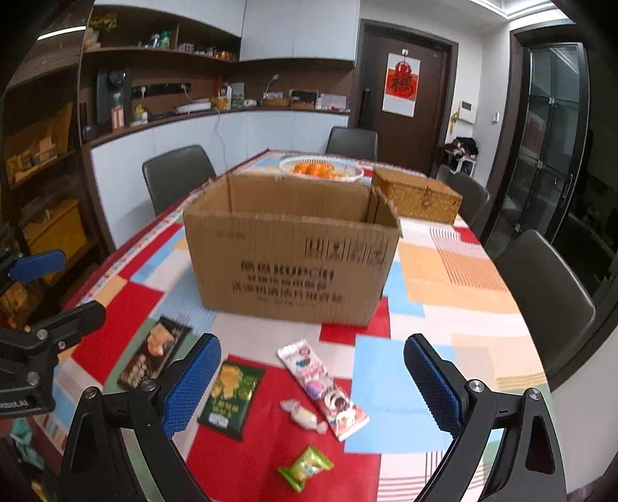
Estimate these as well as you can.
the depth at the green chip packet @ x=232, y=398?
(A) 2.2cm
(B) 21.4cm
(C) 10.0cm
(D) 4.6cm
(B) 21.4cm
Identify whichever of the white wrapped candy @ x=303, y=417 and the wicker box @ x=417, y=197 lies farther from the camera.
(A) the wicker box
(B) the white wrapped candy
(A) the wicker box
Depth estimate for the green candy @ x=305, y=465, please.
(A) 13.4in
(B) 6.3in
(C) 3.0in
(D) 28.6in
(B) 6.3in
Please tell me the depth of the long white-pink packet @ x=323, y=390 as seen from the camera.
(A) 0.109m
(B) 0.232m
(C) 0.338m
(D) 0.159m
(B) 0.232m
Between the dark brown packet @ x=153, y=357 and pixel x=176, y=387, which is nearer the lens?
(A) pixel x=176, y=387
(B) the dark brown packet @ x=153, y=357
(A) pixel x=176, y=387
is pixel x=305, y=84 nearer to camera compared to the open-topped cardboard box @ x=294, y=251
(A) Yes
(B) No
(B) No
